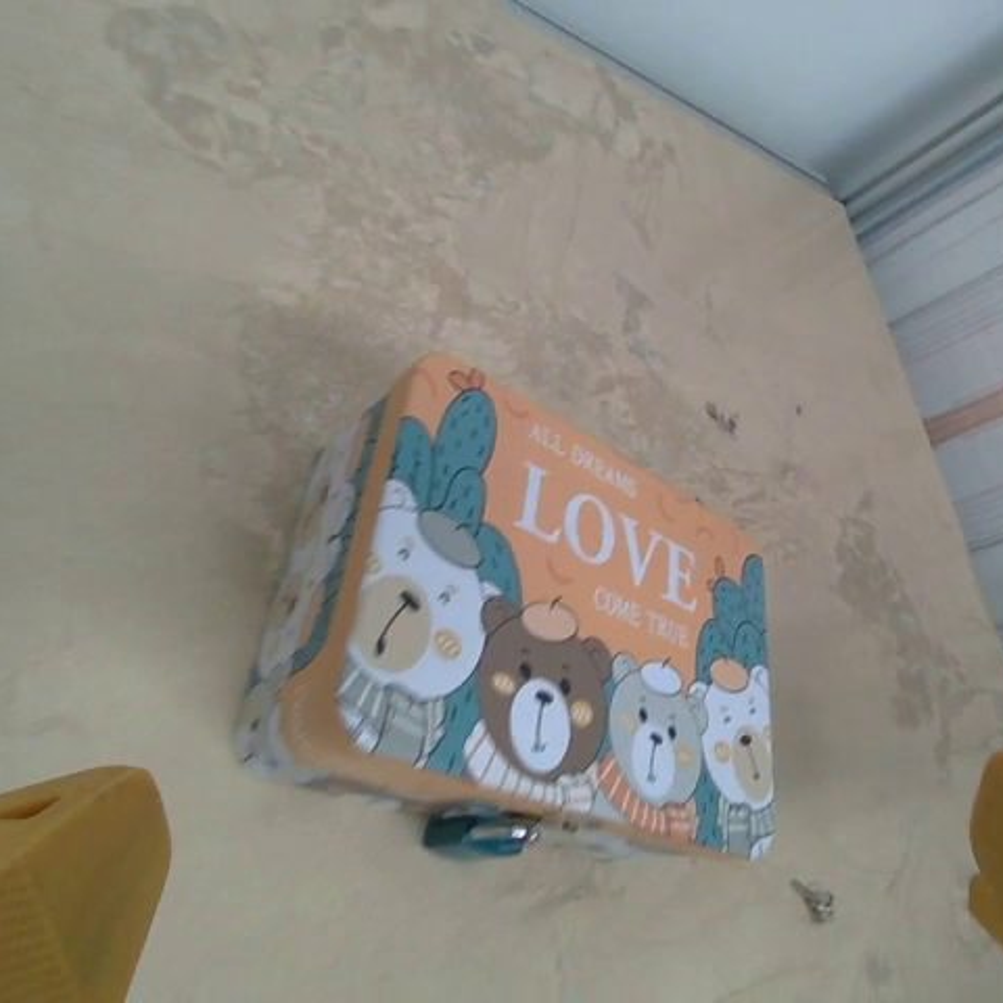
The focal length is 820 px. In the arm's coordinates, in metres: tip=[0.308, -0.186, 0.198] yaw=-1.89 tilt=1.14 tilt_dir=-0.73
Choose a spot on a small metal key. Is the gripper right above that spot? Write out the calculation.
Small metal key: at (813, 901)
Going straight down, the gripper lands at: (102, 885)
Gap right in the picture ≈ 0.325 m
Gap up in the picture ≈ 0.012 m
Picture right, in the arm's axes = (cos(yaw), sin(yaw)) = (cos(-1.89), sin(-1.89)) = (-0.314, -0.949)
Picture up, in the arm's axes = (-sin(yaw), cos(yaw)) = (0.949, -0.314)
Move = gap right * picture right + gap up * picture up = 0.325 * (-0.314, -0.949) + 0.012 * (0.949, -0.314) = (-0.091, -0.312) m
New position = tip + move = (0.308, -0.186) + (-0.091, -0.312) = (0.217, -0.498) m
Distance to move = sqrt((-0.091)^2 + (-0.312)^2) = 0.325 m
Lined up (within 0.02 m)? 0.325 >= 0.02, so no
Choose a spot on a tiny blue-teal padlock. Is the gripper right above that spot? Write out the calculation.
Tiny blue-teal padlock: at (481, 834)
Going straight down, the gripper lands at: (102, 885)
Gap right in the picture ≈ 0.100 m
Gap up in the picture ≈ 0.019 m
Picture right, in the arm's axes = (cos(yaw), sin(yaw)) = (cos(-1.89), sin(-1.89)) = (-0.314, -0.949)
Picture up, in the arm's axes = (-sin(yaw), cos(yaw)) = (0.949, -0.314)
Move = gap right * picture right + gap up * picture up = 0.100 * (-0.314, -0.949) + 0.019 * (0.949, -0.314) = (-0.013, -0.101) m
New position = tip + move = (0.308, -0.186) + (-0.013, -0.101) = (0.295, -0.287) m
Distance to move = sqrt((-0.013)^2 + (-0.101)^2) = 0.102 m
Lined up (within 0.02 m)? 0.102 >= 0.02, so no
